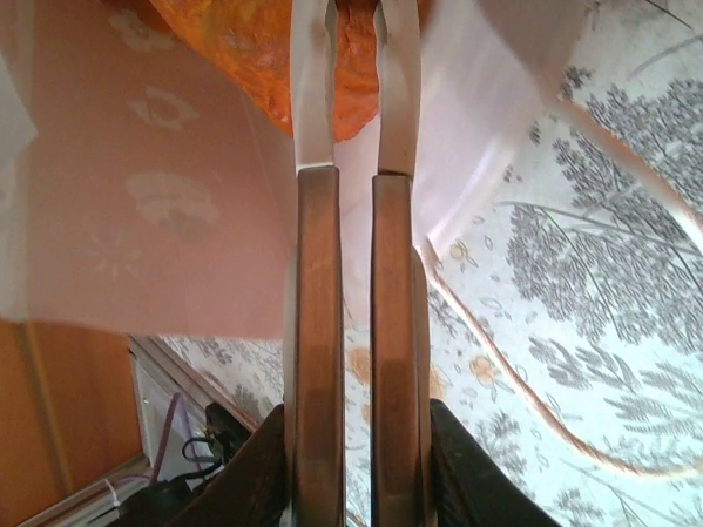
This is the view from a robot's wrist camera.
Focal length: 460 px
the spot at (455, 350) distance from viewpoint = 0.26 m.
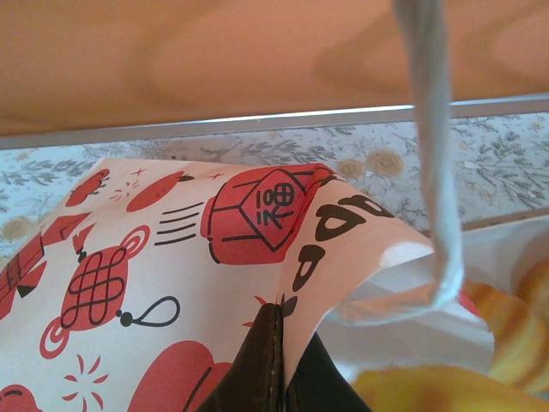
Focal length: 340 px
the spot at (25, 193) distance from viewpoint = 0.37 m.
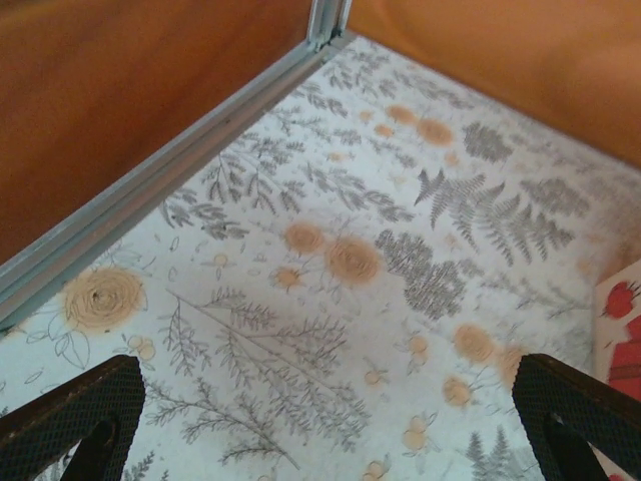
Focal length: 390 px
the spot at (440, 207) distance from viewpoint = 0.35 m.
